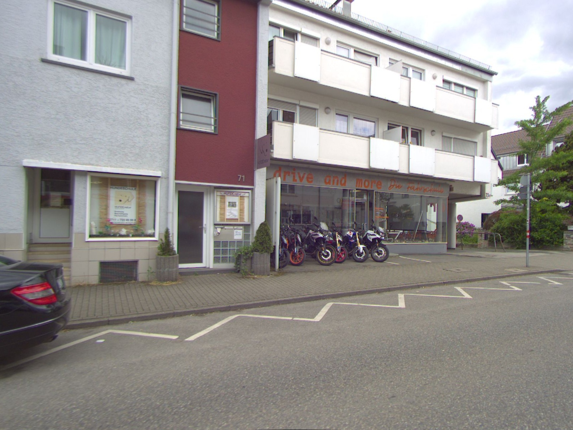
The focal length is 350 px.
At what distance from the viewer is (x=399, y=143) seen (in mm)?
14419

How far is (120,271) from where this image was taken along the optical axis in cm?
822

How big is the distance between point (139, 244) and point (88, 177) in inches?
72.3

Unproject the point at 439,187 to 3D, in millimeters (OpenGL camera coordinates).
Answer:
(7563, 1284, -17206)

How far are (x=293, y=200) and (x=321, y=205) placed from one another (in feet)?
6.68

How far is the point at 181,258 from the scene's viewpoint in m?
9.24

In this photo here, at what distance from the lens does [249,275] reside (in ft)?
28.7

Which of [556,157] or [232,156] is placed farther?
[556,157]

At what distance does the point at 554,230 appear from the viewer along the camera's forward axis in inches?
786

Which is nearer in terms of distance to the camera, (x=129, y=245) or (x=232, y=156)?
(x=129, y=245)

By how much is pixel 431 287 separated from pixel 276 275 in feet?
12.1

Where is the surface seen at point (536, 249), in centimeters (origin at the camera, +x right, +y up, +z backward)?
(1244, -162, -1715)

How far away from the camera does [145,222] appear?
28.4 feet

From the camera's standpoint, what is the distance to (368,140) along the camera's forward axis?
1355cm

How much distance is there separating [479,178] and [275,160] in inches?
454

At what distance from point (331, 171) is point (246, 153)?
5.25 meters

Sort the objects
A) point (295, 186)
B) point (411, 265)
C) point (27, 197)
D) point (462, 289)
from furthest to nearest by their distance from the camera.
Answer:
point (295, 186), point (411, 265), point (27, 197), point (462, 289)

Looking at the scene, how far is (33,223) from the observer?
8531 mm

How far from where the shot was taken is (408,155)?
14.6 m

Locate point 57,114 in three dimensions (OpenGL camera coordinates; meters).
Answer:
(-4.79, 2.01, -7.55)

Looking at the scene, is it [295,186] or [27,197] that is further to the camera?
[295,186]

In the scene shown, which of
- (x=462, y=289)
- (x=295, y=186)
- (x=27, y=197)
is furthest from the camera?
(x=295, y=186)

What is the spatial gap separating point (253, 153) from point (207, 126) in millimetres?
1383
